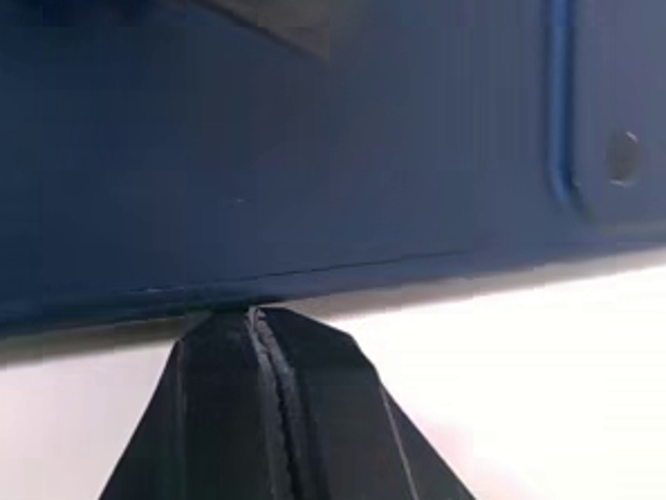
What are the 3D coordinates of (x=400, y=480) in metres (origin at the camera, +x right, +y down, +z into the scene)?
(0.005, 0.017, 0.067)

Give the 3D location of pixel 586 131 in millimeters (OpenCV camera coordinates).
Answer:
(35, -17, 135)

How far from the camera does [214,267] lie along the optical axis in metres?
0.097

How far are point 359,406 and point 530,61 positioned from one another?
7.1 centimetres

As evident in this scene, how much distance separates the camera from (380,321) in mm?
119

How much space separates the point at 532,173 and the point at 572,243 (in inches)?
0.50

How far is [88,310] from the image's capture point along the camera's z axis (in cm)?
9.0

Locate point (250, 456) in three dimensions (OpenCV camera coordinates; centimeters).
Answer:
(-0.6, 1.6, 6.7)

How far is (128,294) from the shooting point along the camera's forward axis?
0.302ft

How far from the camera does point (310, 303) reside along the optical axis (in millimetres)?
114

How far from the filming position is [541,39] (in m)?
0.129

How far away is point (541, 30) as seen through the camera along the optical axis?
0.422ft

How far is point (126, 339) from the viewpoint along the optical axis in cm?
9.4

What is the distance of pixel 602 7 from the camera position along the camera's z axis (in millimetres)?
134
